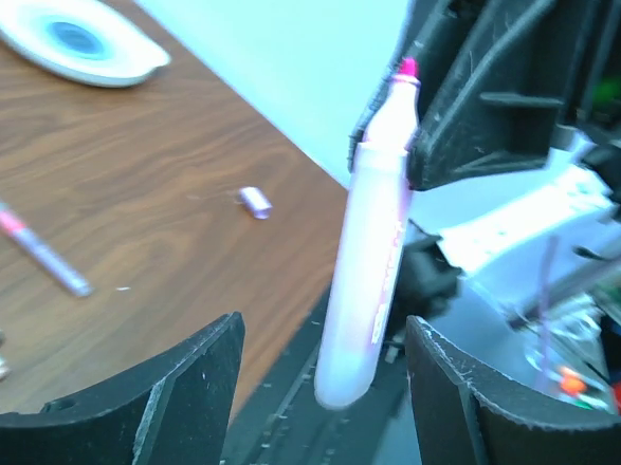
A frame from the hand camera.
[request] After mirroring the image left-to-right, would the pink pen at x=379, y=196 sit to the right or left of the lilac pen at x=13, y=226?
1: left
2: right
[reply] 1: left
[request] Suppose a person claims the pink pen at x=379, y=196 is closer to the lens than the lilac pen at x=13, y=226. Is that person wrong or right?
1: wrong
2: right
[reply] 2: right
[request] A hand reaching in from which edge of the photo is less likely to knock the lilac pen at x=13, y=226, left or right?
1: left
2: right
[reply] 2: right
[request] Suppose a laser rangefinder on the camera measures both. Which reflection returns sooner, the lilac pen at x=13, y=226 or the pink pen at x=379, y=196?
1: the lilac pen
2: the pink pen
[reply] 2: the pink pen
